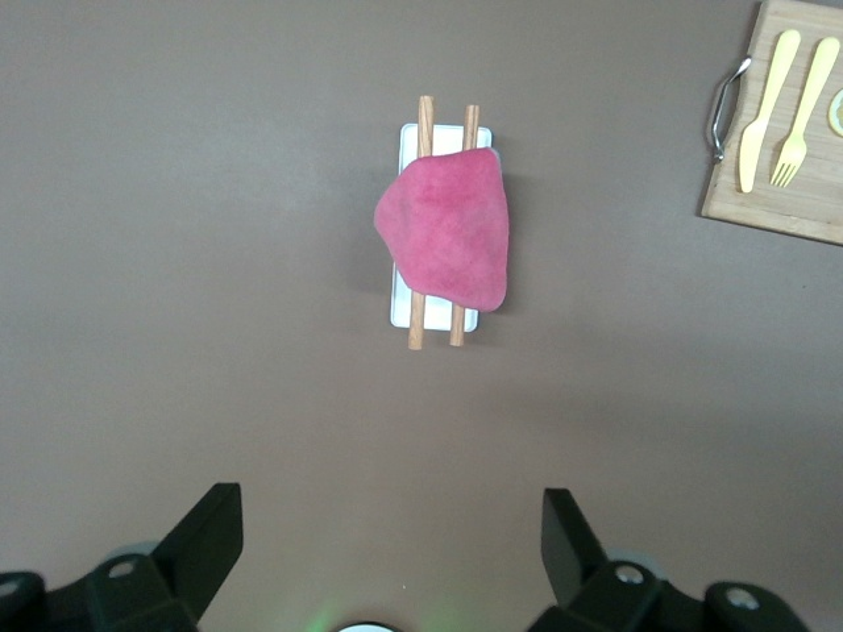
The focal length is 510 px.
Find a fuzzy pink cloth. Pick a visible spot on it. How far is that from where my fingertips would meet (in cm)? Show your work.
Where the fingertips would meet: pixel (393, 514), depth ≈ 16.4 cm
Fuzzy pink cloth: pixel (440, 217), depth ≈ 48.2 cm
Forward = object depth - fingertip depth = 48.2 - 16.4 = 31.8 cm
Right of the fingertips ≈ 2.4 cm
Down from the fingertips ≈ -16.0 cm
Distance = √(forward² + right² + down²) = √(31.8² + 2.4² + (-16.0)²) = 35.7 cm
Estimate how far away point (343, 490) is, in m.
0.676
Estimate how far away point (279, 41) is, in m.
0.591
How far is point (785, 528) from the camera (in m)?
0.659
